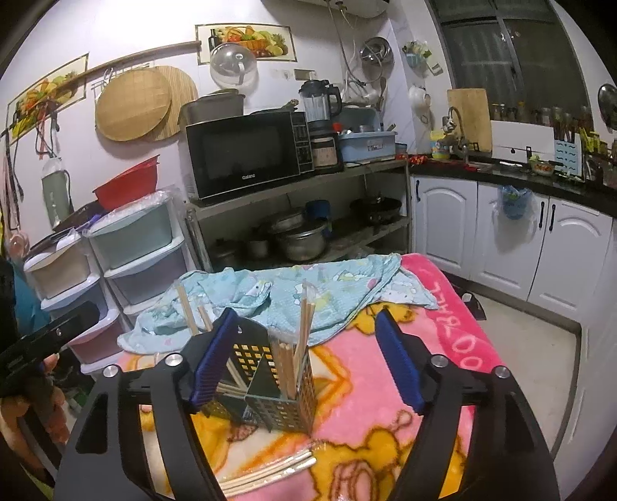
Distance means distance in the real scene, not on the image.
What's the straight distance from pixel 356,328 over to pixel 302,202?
About 1.01 metres
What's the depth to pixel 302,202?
About 1.34 metres
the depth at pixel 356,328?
About 0.43 metres
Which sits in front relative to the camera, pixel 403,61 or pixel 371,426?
Pixel 371,426
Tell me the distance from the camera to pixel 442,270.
About 1.32 metres
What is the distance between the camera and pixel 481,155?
About 1.21 metres
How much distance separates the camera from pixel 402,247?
About 1.45 metres
